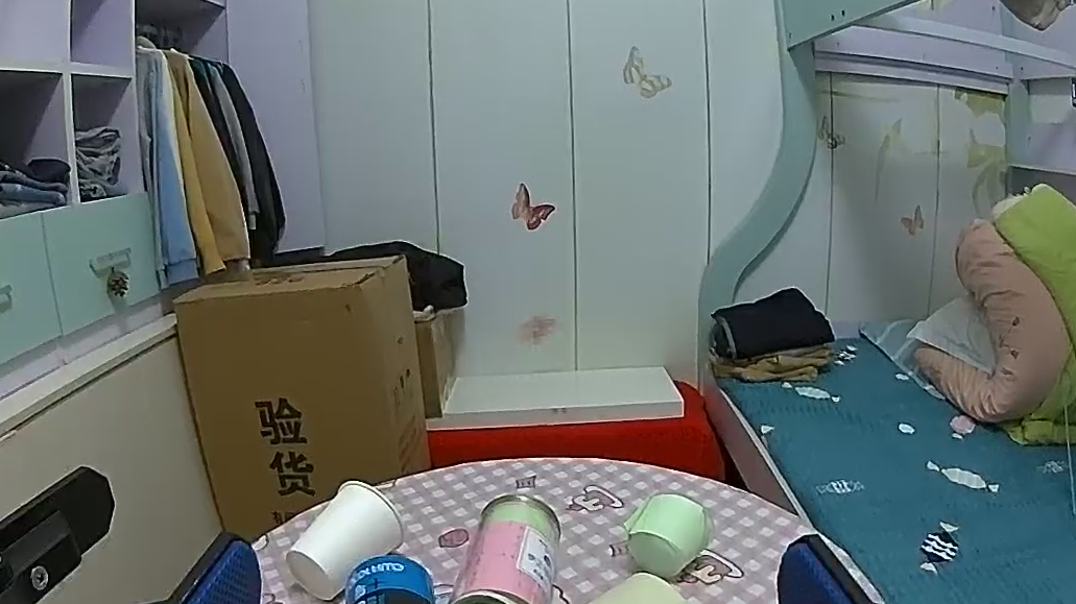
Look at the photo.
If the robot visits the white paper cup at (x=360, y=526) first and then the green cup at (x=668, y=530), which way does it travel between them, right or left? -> Right.
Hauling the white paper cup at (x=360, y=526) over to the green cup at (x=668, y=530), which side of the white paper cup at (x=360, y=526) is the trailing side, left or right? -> Left.
